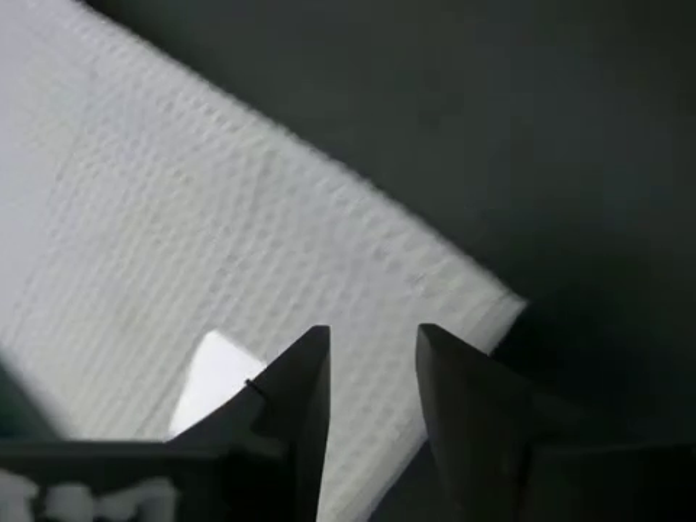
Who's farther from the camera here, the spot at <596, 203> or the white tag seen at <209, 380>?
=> The white tag seen at <209, 380>
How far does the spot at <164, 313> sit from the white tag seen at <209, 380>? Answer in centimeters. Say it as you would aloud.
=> Four centimetres
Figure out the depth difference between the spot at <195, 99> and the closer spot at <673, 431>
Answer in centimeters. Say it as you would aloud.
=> Six centimetres
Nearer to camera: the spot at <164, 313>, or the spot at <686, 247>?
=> The spot at <686, 247>
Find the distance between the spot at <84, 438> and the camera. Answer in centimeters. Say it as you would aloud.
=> Twenty-two centimetres
